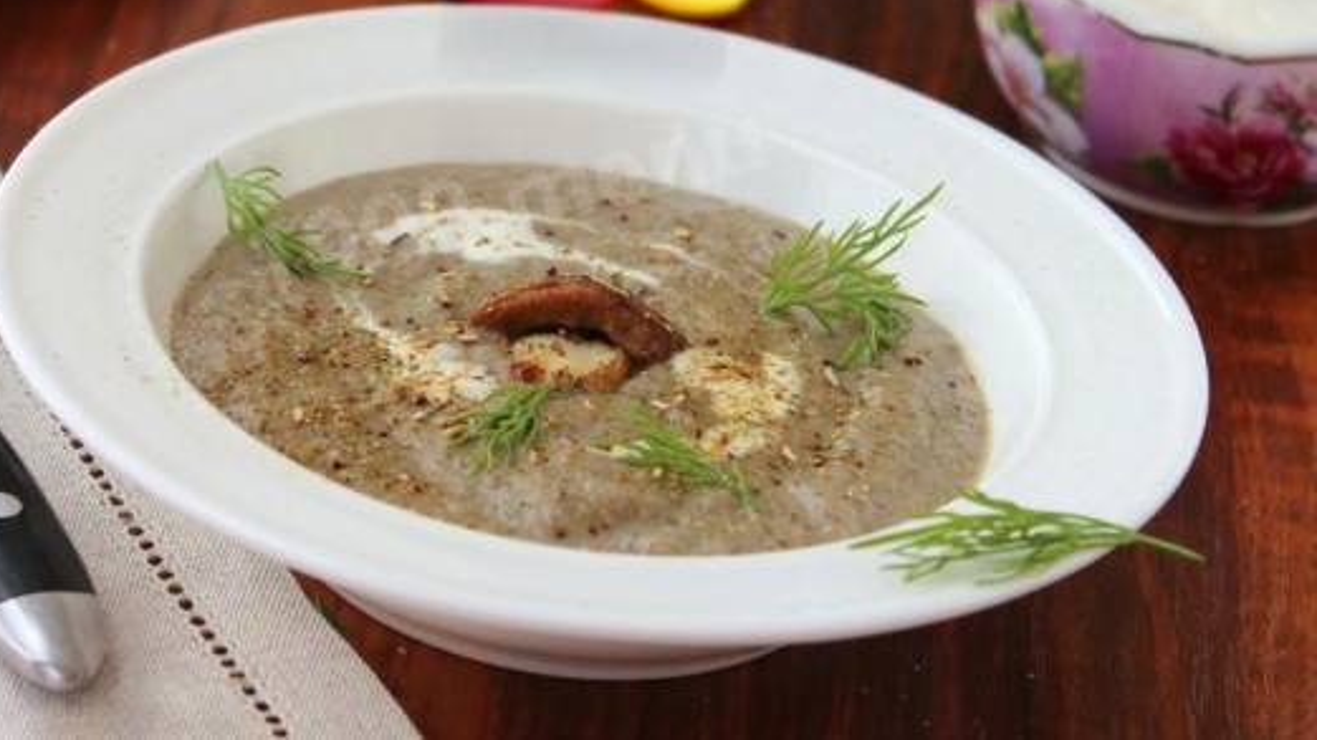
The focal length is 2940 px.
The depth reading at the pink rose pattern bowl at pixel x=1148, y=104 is 64.4 centimetres.
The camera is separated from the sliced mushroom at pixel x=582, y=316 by 51.8 centimetres.
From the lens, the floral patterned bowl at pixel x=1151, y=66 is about 64.0 centimetres away.
